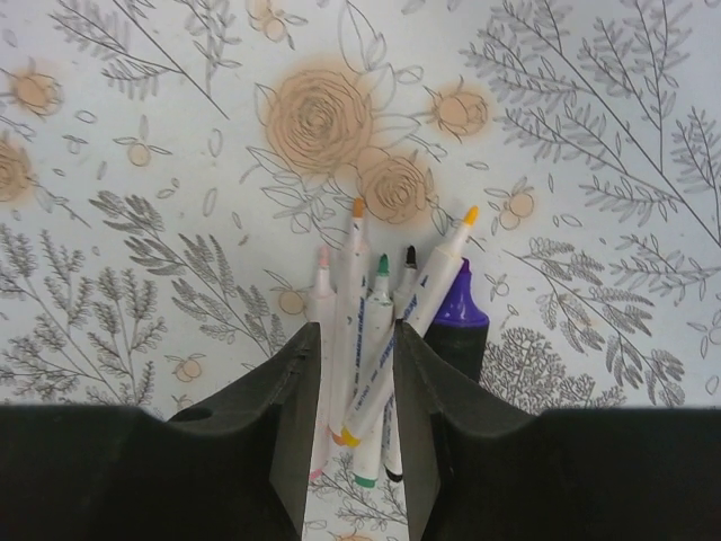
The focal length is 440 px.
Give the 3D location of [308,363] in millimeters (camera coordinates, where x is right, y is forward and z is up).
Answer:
(-13, 110, -22)

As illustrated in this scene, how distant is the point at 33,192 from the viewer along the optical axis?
0.625 ft

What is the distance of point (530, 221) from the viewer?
0.599 feet

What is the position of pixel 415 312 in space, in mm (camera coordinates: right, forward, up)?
(21, 173, -15)

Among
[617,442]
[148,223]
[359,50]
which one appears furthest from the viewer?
[148,223]

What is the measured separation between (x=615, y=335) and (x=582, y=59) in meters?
0.12

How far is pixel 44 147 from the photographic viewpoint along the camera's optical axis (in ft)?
0.61

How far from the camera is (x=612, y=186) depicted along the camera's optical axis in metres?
0.18

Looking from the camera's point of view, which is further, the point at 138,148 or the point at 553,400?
the point at 553,400

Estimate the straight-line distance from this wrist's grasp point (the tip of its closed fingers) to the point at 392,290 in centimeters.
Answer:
4.5

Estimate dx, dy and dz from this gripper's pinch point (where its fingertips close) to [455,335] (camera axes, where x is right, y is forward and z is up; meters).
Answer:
(0.040, 0.030, -0.005)

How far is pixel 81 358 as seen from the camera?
0.21m

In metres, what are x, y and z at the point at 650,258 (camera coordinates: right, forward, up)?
(0.122, 0.184, 0.007)

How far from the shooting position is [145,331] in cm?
20.6

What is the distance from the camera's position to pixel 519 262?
187 millimetres

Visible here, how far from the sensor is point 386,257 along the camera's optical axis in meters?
0.18

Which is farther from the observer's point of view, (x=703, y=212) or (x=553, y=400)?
(x=553, y=400)

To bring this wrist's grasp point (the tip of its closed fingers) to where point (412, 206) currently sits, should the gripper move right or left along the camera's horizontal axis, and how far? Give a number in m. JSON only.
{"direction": "right", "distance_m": 0.023}

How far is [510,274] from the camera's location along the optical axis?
0.19m

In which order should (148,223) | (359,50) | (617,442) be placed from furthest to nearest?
1. (148,223)
2. (359,50)
3. (617,442)

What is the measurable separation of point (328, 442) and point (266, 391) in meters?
0.13

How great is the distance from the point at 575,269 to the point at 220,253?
0.15 m

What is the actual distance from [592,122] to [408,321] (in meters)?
0.11

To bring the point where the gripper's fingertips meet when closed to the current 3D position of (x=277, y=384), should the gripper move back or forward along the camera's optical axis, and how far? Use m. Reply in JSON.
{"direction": "back", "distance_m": 0.058}

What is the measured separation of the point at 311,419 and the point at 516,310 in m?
0.11

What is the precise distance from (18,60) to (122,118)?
4.6 cm

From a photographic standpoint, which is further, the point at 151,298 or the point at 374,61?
the point at 151,298
